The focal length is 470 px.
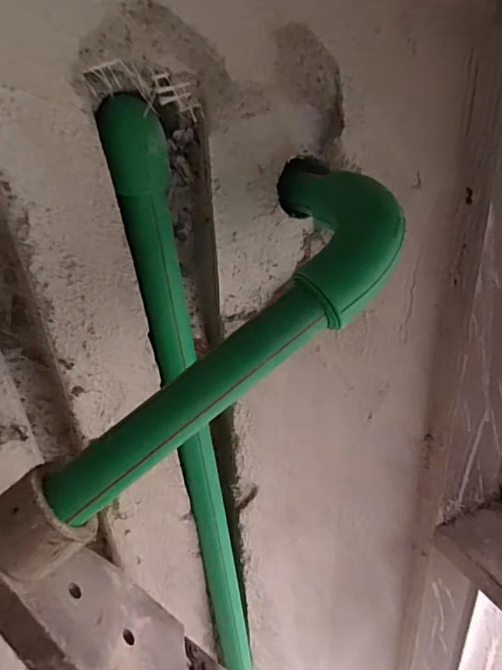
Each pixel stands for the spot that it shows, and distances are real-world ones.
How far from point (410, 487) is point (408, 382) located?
14.6 cm

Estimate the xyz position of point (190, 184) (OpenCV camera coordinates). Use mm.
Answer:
(-38, -94, 292)

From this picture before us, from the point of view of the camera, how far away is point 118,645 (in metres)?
0.21

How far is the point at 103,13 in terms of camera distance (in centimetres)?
21.2

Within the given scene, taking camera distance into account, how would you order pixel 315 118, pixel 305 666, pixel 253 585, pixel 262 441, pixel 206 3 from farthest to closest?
pixel 305 666
pixel 253 585
pixel 262 441
pixel 315 118
pixel 206 3

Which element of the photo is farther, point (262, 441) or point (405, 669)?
point (405, 669)

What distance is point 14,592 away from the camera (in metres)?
0.18

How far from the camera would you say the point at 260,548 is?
1.384 ft

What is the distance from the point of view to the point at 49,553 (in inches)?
7.40

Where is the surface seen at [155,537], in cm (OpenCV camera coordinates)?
(-7.2, 15.2, 35.2)

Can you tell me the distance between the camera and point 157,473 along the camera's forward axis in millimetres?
330

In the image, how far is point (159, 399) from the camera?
0.21 meters

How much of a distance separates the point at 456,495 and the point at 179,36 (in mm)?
471

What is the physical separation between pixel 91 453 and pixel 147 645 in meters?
0.11

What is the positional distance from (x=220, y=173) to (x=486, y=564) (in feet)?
1.43

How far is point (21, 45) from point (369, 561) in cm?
55.6

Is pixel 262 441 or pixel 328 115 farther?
pixel 262 441

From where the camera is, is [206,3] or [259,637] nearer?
[206,3]

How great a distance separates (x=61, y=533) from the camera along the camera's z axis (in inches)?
7.37

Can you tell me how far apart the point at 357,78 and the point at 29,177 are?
0.672ft

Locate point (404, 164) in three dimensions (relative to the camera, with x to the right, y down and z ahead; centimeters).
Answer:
(10.9, -12.1, 33.2)

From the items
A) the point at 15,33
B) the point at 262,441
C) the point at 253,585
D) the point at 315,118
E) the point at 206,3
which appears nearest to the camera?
the point at 15,33

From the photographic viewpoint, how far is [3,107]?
0.21m
